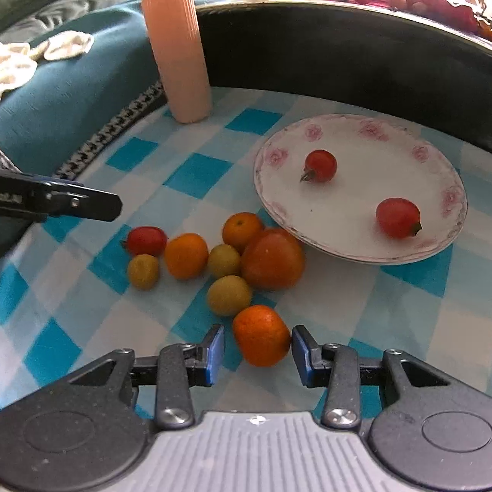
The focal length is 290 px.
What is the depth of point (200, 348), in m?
0.103
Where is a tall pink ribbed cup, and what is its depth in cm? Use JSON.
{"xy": [183, 61], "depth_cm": 25.7}
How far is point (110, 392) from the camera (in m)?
0.061
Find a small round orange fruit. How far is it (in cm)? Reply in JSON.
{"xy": [261, 335], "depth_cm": 13.0}
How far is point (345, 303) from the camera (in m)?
0.190
